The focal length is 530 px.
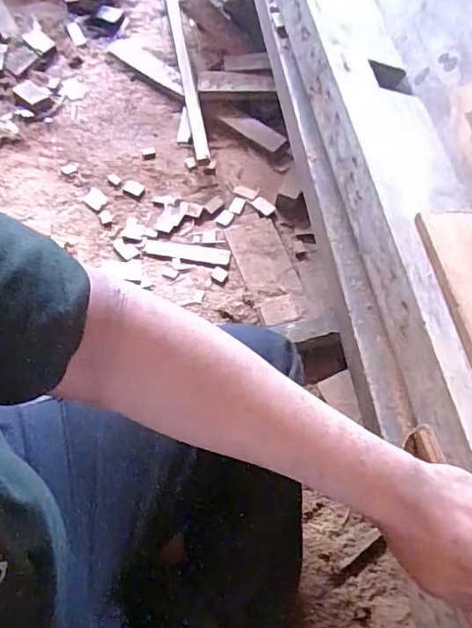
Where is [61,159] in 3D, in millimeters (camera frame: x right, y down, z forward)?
(-364, -314, 1119)

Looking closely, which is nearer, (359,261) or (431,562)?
(431,562)

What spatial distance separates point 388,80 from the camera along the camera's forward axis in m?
0.788

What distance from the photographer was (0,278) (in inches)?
10.45

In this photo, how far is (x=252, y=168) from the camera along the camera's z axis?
1107mm

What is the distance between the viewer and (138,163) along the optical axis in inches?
44.63

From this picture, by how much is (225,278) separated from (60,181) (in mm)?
415

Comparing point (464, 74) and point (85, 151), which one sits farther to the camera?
point (85, 151)

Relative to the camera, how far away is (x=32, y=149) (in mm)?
1135

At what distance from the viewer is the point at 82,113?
119.6 centimetres

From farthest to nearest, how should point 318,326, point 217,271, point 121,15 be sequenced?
1. point 121,15
2. point 217,271
3. point 318,326

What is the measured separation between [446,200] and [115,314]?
49.2 cm

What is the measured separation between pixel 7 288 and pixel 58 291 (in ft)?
0.102

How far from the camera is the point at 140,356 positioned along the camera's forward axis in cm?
32.7

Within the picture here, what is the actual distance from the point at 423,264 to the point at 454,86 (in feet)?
0.981

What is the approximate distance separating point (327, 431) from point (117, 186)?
33.68 inches

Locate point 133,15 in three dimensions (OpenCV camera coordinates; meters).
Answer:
(-0.249, -0.699, 1.346)

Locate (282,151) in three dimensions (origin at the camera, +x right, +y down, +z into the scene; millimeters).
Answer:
(88, -320, 1127)

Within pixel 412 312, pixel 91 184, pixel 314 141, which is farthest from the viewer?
pixel 91 184

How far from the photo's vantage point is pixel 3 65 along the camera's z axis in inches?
50.09

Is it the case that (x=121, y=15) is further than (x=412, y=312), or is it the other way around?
(x=121, y=15)

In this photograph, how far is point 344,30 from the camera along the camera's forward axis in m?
0.778

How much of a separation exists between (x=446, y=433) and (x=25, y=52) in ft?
4.177
